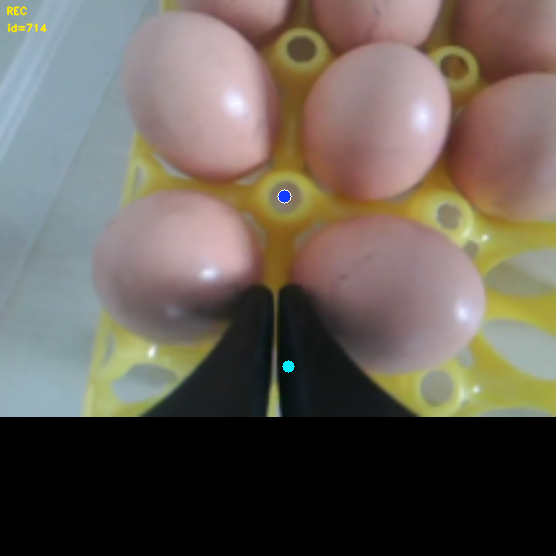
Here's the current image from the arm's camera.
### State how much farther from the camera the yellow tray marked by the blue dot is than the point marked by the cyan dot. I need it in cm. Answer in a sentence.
In this image, the yellow tray marked by the blue dot is behind the point marked by the cyan dot by roughly 3.9 centimeters.

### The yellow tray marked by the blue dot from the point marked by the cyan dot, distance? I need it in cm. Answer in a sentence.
The direct distance between the yellow tray marked by the blue dot and the point marked by the cyan dot works out to 5.2 centimeters.

